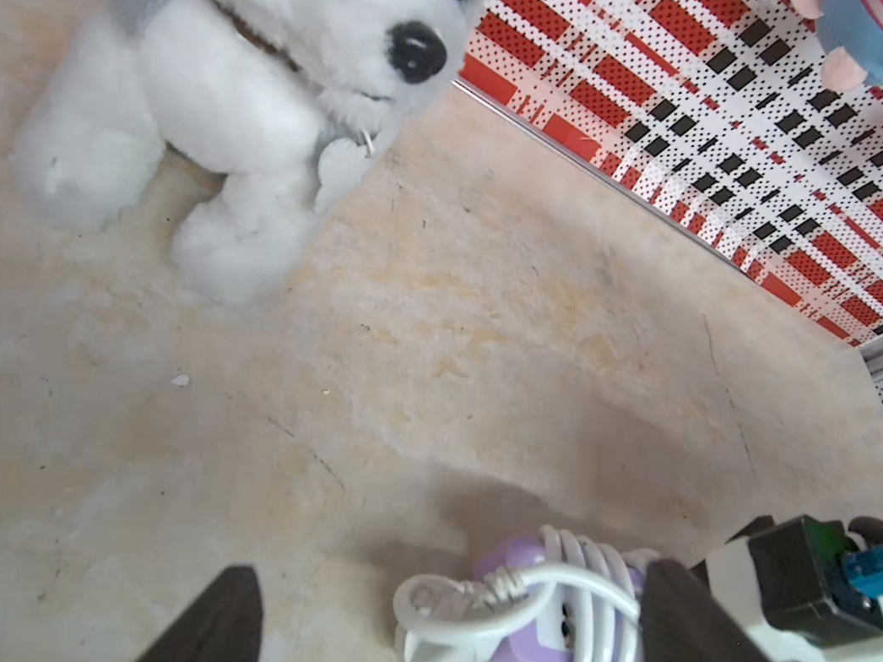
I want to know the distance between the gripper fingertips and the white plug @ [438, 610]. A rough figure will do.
0.15 m.

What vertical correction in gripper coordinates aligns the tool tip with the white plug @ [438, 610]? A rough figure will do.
Down 0.12 m.

